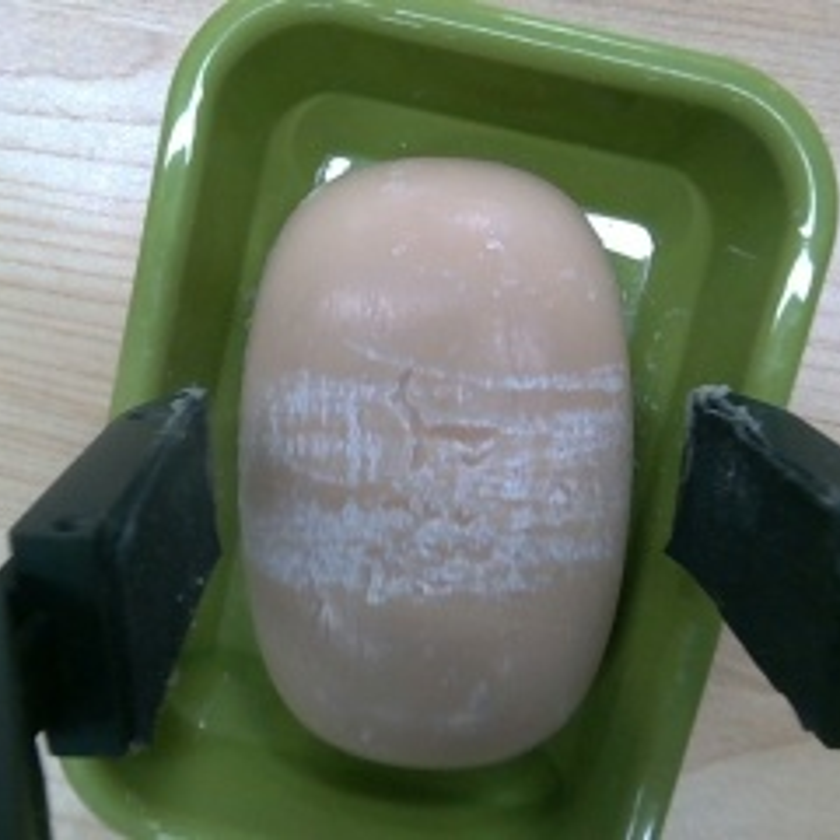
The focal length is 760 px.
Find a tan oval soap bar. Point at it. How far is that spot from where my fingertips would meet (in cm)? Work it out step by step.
Where the fingertips would meet: pixel (464, 463), depth ≈ 11.2 cm
Tan oval soap bar: pixel (439, 407), depth ≈ 8.6 cm
Ahead = object depth - fingertip depth = 8.6 - 11.2 = -2.6 cm
Right of the fingertips ≈ -0.5 cm
Down from the fingertips ≈ -0.8 cm
Distance = √(ahead² + right² + down²) = √((-2.6)² + (-0.5)² + (-0.8)²) = 2.8 cm
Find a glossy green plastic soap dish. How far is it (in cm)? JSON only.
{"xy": [327, 85], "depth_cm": 11.8}
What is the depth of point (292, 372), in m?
0.088
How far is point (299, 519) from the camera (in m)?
0.090
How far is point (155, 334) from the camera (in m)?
0.110
